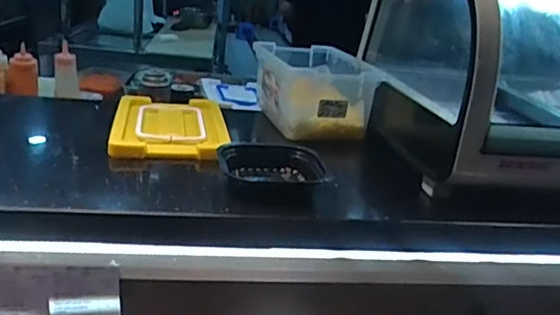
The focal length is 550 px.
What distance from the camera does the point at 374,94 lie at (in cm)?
87.2

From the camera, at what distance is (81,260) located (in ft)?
2.02

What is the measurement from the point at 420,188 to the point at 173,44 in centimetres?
208.0

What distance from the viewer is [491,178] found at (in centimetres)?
66.7

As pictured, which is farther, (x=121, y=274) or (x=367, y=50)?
(x=367, y=50)

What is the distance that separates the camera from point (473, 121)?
24.08 inches

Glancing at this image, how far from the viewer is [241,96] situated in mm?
1209

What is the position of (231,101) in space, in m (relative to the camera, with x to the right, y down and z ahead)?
(-0.104, -0.122, 1.187)

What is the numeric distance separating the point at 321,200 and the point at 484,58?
1.806ft

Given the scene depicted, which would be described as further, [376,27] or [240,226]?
[376,27]

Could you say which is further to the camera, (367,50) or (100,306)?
(367,50)

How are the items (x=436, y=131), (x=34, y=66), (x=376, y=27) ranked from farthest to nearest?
1. (x=34, y=66)
2. (x=376, y=27)
3. (x=436, y=131)

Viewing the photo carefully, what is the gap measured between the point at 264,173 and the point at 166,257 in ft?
0.57

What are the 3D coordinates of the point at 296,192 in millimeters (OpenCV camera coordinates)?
(19, 42, 650)

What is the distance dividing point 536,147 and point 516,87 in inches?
4.56

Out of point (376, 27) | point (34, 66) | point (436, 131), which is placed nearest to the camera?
point (436, 131)

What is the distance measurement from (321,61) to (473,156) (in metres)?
0.50

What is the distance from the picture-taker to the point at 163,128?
0.84m

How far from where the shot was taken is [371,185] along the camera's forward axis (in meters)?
0.94

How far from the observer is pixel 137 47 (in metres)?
2.48

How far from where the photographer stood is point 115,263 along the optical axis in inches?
24.36

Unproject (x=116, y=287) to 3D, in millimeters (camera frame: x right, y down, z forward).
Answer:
(-191, 153, 640)

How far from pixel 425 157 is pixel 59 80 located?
2.826 feet
